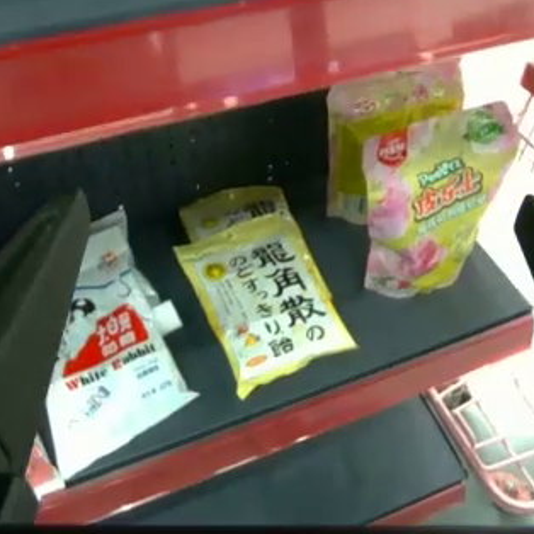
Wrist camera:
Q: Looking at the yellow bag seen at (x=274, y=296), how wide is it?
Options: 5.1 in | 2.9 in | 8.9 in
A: 5.1 in
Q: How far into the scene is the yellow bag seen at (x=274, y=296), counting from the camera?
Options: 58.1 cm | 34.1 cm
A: 58.1 cm
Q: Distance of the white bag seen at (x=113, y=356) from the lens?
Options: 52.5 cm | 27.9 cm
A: 52.5 cm
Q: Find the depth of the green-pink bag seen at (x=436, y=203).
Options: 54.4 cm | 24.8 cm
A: 54.4 cm
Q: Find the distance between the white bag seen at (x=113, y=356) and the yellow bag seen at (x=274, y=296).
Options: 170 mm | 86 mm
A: 170 mm
